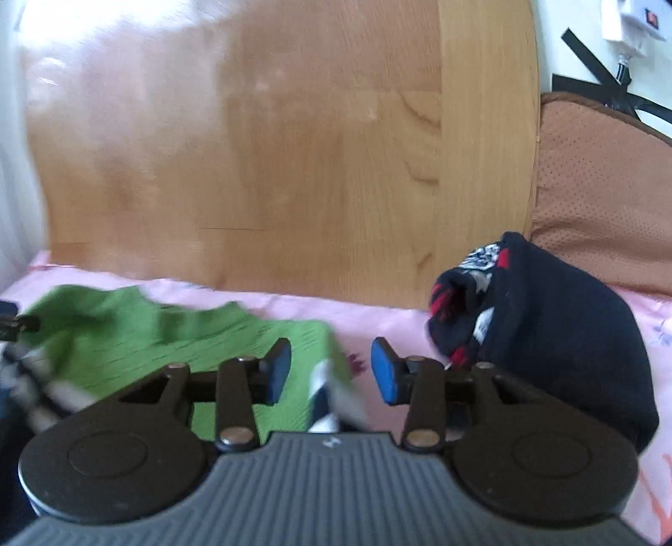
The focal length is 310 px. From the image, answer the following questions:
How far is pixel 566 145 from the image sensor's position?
0.237 meters

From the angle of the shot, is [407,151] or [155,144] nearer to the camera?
[407,151]

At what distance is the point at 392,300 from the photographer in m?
0.376

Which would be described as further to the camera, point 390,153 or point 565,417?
point 390,153

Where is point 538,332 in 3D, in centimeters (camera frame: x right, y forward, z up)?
(15.3, 19.9, -4.4)

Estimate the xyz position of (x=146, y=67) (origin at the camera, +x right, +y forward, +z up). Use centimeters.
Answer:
(-24.6, 29.2, 27.2)

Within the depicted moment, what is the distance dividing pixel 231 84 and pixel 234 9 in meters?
0.096

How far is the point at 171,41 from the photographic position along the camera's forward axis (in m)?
0.272

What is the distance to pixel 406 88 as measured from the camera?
26.4 centimetres

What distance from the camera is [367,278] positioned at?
0.373m

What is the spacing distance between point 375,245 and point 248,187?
6.43 inches

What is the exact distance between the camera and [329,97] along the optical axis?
0.936 feet

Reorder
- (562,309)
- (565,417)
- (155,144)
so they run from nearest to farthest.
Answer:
(565,417) → (562,309) → (155,144)

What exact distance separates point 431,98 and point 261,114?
0.586ft

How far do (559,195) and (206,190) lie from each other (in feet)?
1.361

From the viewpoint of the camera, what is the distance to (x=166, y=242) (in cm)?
42.6

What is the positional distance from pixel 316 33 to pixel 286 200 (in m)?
0.192

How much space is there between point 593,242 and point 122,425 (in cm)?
40.6

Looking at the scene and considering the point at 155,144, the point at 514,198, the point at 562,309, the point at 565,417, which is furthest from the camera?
the point at 155,144

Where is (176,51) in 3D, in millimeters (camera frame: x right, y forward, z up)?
(-192, 278, 272)

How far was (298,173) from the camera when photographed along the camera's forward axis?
332mm

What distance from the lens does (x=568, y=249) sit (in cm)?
28.3
